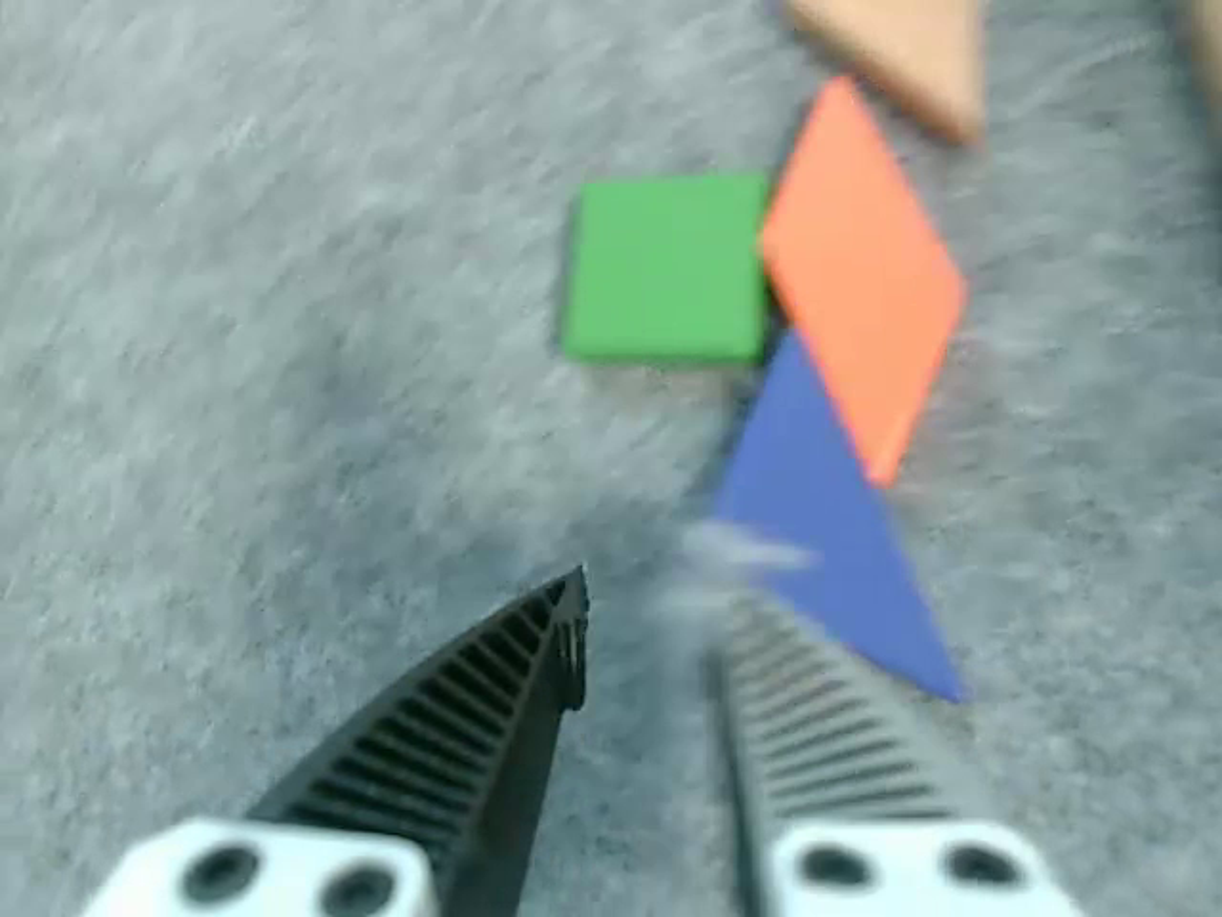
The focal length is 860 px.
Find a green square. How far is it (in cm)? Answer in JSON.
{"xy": [669, 276], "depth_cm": 15.6}
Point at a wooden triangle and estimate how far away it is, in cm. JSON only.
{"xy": [913, 48], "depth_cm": 14.9}
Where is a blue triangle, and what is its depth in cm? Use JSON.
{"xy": [795, 488], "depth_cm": 14.0}
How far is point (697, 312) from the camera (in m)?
0.15
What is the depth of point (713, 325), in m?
0.15
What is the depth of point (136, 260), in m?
0.22
